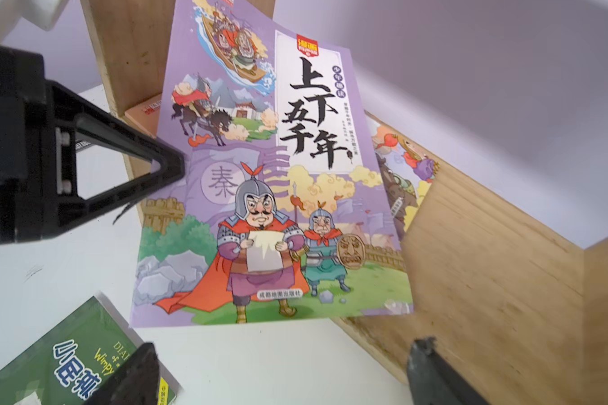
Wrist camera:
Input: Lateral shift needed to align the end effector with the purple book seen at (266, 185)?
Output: left by 1.1 centimetres
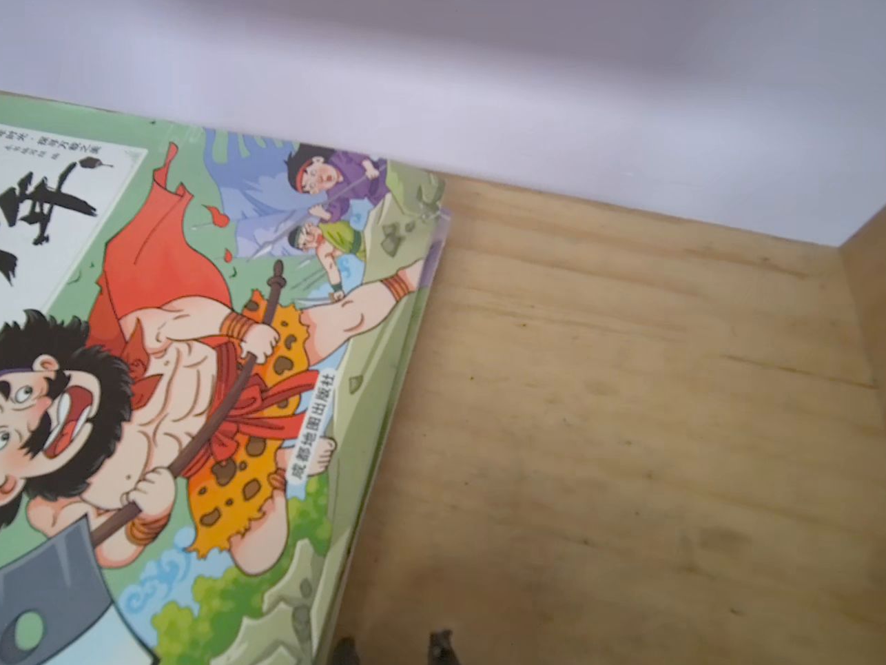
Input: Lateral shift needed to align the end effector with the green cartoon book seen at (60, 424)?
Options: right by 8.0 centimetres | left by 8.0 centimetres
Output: left by 8.0 centimetres
